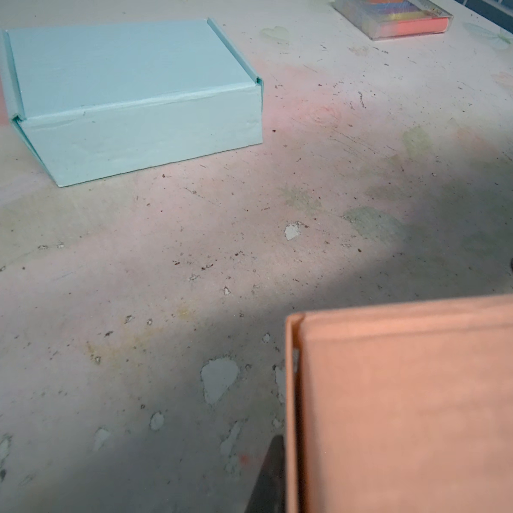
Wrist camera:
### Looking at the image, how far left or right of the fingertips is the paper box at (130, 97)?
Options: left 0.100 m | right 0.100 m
left 0.100 m

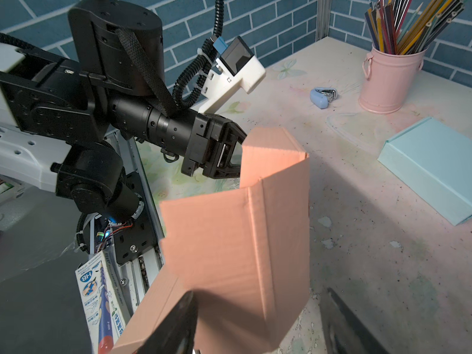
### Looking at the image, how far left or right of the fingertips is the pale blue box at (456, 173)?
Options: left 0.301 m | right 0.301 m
right 0.301 m

